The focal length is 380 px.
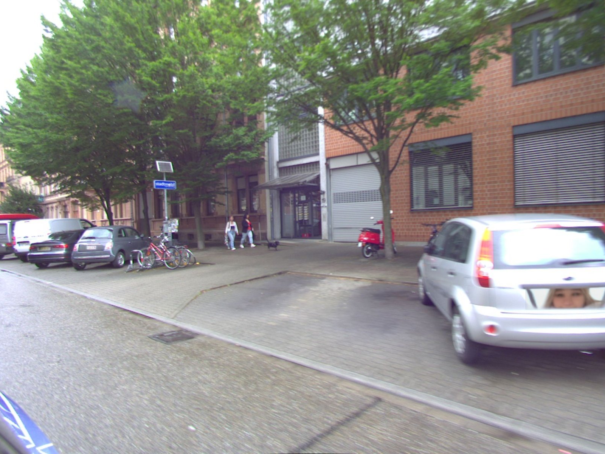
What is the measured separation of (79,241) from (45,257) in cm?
207

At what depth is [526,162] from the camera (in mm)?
11536

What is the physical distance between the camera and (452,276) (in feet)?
14.3

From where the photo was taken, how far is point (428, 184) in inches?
544

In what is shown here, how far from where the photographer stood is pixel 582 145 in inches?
414

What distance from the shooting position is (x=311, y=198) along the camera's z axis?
18064 millimetres

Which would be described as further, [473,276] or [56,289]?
[56,289]

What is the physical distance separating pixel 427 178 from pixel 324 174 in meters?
4.88

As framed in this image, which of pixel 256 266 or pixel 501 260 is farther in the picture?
pixel 256 266

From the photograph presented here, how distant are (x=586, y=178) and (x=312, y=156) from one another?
1076cm

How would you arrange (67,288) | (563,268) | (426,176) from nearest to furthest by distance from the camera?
(563,268)
(67,288)
(426,176)

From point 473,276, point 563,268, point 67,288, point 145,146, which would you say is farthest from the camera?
point 145,146

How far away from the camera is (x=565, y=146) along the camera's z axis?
1084 cm

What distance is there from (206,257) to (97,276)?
421cm

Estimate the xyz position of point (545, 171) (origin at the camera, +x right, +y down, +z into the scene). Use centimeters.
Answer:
(737, -163, 1121)

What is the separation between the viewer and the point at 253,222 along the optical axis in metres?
20.6

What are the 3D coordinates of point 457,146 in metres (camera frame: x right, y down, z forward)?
(5.44, -2.74, 13.06)

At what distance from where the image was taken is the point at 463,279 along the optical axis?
396 centimetres

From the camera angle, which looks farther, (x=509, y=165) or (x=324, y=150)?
(x=324, y=150)

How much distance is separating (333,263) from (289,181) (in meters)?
7.20

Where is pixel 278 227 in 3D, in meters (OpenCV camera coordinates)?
(-1.21, 0.03, 19.58)

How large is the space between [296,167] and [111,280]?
33.3ft

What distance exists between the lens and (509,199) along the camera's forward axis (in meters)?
11.9
